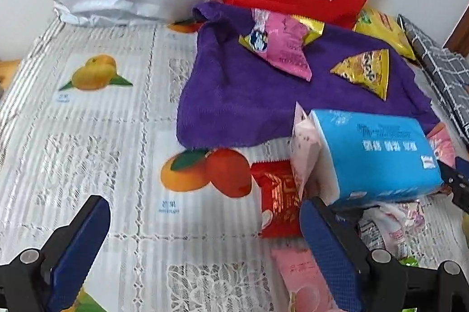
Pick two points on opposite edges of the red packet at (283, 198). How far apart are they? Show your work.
Real size ≈ 3.1 cm
Edges: (261, 202), (298, 196)
Apparent size = √((298 - 261)² + (202 - 196)²) = 37 px
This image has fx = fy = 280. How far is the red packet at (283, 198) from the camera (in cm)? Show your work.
Depth = focal length · real size / apparent size = 280 · 3.1 / 37 = 23.5 cm
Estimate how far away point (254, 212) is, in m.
0.23
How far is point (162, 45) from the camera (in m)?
0.36
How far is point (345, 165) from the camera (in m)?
0.20
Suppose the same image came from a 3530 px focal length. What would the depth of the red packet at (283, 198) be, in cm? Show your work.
Depth = focal length · real size / apparent size = 3530 · 3.1 / 37 = 295.8 cm
